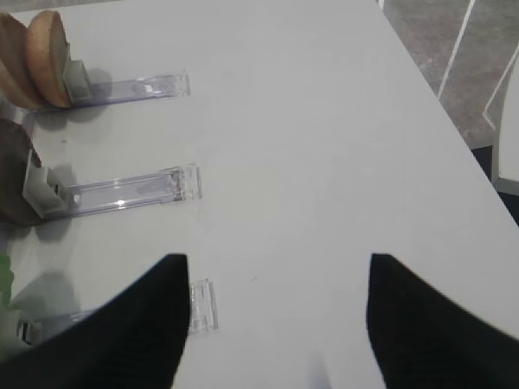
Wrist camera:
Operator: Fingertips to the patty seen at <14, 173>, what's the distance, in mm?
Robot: approximately 306 millimeters
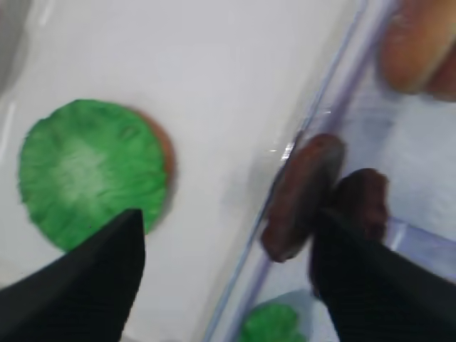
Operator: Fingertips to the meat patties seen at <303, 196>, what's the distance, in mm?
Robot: approximately 96 millimeters
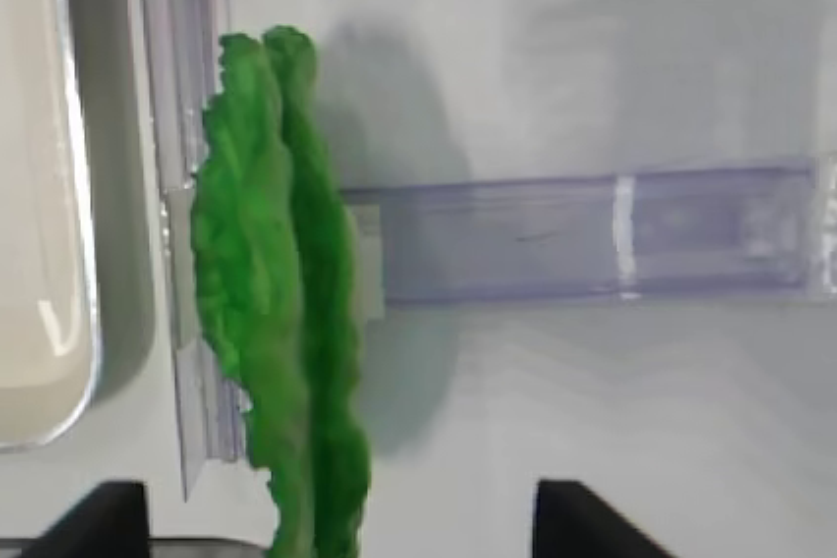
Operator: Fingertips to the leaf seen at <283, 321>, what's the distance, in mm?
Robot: approximately 37 millimeters
